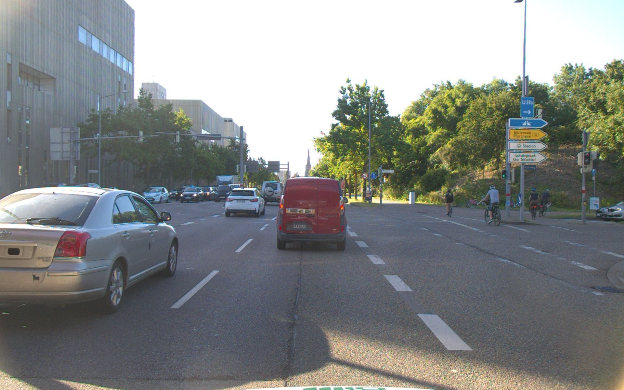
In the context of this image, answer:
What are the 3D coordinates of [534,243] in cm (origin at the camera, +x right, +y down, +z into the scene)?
(630, 143, 1522)

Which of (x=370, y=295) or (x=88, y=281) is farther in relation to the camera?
(x=370, y=295)

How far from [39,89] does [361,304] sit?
5856 centimetres

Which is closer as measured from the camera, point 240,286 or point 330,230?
point 240,286

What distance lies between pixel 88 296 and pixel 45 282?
569 millimetres

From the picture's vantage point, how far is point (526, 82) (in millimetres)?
67140

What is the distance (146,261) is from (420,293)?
13.1ft

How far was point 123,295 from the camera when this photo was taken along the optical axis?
7.20 metres

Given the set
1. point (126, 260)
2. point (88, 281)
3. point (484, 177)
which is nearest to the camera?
point (88, 281)

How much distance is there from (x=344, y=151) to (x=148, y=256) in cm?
4851

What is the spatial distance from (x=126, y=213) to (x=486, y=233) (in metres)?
13.8

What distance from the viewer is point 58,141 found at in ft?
144

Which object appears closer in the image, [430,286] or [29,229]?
[29,229]

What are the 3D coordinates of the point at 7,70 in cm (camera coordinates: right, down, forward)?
(-2747, -1030, 4662)

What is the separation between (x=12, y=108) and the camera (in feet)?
156

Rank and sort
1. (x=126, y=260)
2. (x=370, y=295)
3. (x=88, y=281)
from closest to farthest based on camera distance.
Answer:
1. (x=88, y=281)
2. (x=126, y=260)
3. (x=370, y=295)

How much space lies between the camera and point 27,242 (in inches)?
188

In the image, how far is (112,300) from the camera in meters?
6.13

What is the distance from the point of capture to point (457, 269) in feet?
34.2

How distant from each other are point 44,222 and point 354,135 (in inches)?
1937

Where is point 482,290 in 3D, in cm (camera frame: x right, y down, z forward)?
(257, 145, 815)

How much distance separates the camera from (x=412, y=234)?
1752 centimetres

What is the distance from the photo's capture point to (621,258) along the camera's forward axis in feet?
40.6
